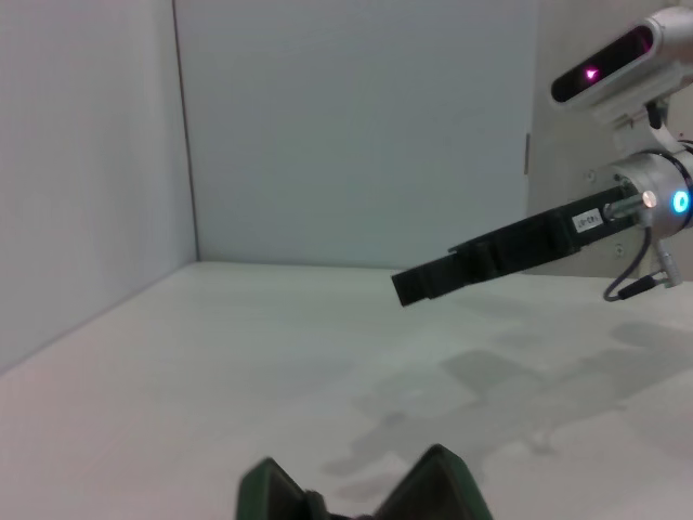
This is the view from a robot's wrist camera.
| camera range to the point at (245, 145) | 74 centimetres |
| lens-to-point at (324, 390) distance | 47 centimetres |
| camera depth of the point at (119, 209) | 63 centimetres |
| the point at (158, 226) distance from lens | 70 centimetres |
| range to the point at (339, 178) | 74 centimetres |
